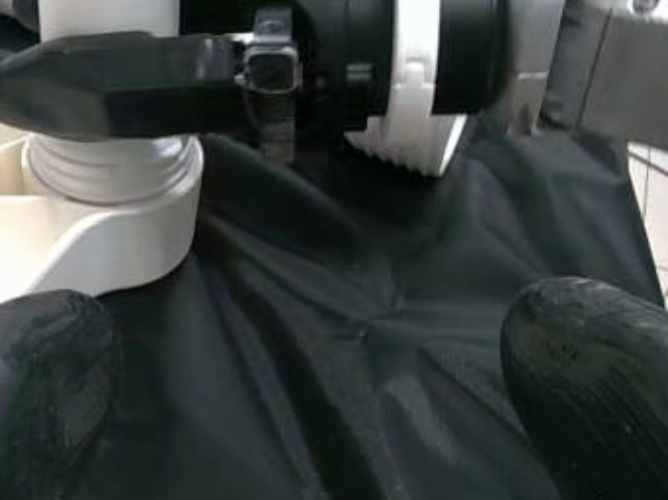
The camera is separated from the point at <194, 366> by 21.3 centimeters.
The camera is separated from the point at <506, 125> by 21.9 centimeters.
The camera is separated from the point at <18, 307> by 8.4 centimeters.
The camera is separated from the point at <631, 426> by 7.6 centimeters.
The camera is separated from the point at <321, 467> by 19.7 centimeters.
